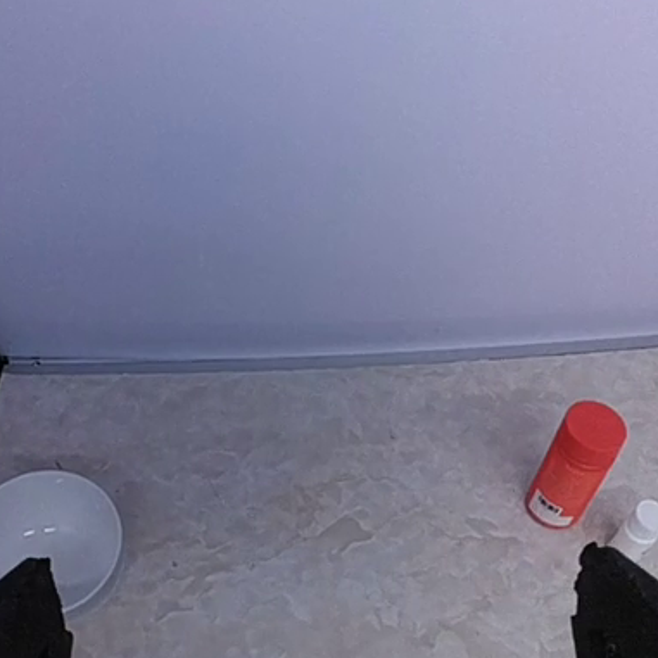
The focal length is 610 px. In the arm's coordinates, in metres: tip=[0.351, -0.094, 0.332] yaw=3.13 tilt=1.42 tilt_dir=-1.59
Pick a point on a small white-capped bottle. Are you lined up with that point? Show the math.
Small white-capped bottle: at (645, 525)
Going straight down, the gripper lands: below the image
Offset right in the image ≈ 0.274 m
Offset up in the image ≈ 0.172 m
Image right, in the arm's axes = (cos(yaw), sin(yaw)) = (cos(3.13), sin(3.13)) = (-1.000, 0.012)
Image up, in the arm's axes = (-sin(yaw), cos(yaw)) = (-0.012, -1.000)
Move = offset right × image right + offset up × image up = 0.274 × (-1.000, 0.012) + 0.172 × (-0.012, -1.000) = (-0.276, -0.169) m
New position = tip + move = (0.351, -0.094) + (-0.276, -0.169) = (0.075, -0.263) m
Length of the move = √((-0.276)² + (-0.169)²) = 0.324 m
Lined up (within 0.02 m)? 0.324 ≥ 0.02, so no
